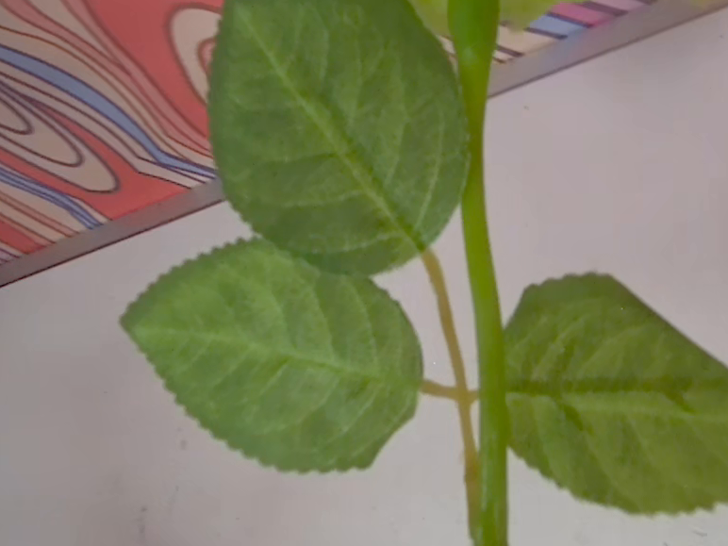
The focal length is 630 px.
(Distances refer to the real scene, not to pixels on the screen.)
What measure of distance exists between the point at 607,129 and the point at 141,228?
15.55 inches

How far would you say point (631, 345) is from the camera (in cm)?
8.9

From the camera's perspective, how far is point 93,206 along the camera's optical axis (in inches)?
23.13

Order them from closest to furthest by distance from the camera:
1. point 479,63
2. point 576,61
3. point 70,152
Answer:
1. point 479,63
2. point 576,61
3. point 70,152

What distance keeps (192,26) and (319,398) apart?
1.190 ft

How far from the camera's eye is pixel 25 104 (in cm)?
49.0

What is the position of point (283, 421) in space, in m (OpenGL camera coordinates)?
(-0.011, -0.021, -0.098)

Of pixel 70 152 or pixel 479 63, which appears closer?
pixel 479 63

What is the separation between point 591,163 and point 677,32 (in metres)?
0.08

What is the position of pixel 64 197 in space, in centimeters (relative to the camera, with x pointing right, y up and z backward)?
(-23.7, 5.6, -58.1)

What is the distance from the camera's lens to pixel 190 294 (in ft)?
0.33

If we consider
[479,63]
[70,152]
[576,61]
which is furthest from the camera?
[70,152]

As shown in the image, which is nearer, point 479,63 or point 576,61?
point 479,63

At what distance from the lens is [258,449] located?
0.10m

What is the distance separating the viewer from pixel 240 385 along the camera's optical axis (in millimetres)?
99

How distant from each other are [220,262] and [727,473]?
0.08 m

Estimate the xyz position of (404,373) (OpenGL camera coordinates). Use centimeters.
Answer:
(0.7, -1.5, -9.8)

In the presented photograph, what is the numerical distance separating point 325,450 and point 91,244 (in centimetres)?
55.8

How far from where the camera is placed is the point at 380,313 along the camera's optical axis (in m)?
0.10

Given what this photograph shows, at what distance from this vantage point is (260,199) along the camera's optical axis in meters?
0.09

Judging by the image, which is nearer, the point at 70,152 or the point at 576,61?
the point at 576,61

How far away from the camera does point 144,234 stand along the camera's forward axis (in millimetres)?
539

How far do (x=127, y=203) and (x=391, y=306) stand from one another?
20.58 inches
